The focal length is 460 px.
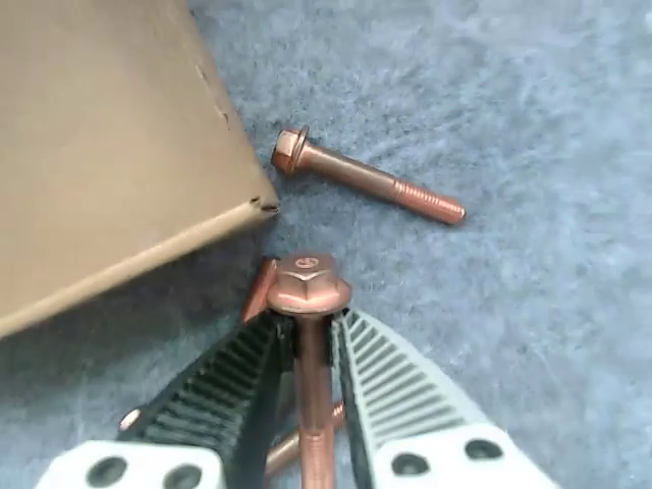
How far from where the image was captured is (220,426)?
3.34 inches

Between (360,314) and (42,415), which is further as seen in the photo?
(42,415)

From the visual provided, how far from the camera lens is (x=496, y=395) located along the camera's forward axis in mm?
184

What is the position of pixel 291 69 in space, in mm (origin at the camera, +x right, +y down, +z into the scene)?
(-13, -66, 173)

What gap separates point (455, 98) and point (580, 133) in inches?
1.93

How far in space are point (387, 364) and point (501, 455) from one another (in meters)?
0.03

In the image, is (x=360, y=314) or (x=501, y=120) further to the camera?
(x=501, y=120)

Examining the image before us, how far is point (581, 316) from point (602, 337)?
0.48 inches

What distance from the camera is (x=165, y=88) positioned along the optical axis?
172mm

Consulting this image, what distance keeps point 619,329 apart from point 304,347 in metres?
0.13

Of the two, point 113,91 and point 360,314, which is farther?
point 113,91

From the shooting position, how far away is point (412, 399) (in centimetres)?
9.0

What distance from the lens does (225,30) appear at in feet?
0.56

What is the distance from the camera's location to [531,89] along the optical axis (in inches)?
6.79

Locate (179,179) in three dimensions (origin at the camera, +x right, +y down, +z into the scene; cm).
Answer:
(-5.6, -2.5, 17.6)

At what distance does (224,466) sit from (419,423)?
0.115 ft

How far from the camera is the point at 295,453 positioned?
179 mm

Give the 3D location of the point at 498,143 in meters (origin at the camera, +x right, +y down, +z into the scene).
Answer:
(0.066, -0.039, 0.175)

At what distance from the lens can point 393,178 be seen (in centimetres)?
17.0

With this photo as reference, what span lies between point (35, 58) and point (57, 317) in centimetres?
9.9

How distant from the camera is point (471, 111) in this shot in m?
0.17
